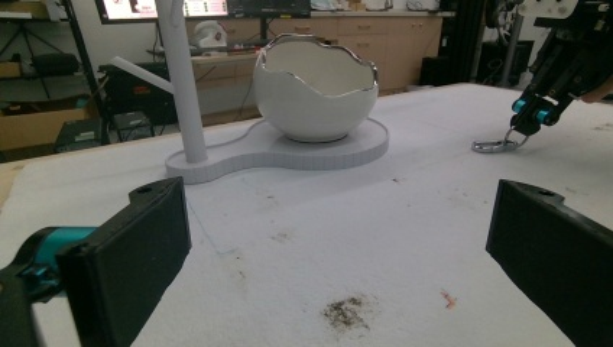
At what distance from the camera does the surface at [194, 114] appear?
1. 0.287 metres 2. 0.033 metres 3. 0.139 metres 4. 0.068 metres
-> 1
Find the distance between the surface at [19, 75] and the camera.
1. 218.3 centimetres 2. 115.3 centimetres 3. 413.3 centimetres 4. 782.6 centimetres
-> 1
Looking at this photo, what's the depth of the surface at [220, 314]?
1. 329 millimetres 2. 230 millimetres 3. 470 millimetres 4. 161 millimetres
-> 4
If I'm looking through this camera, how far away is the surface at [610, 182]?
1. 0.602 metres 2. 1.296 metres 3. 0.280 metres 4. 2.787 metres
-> 3
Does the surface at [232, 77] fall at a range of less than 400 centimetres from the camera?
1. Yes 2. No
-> 1
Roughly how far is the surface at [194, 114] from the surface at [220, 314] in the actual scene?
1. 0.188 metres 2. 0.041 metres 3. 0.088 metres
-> 1
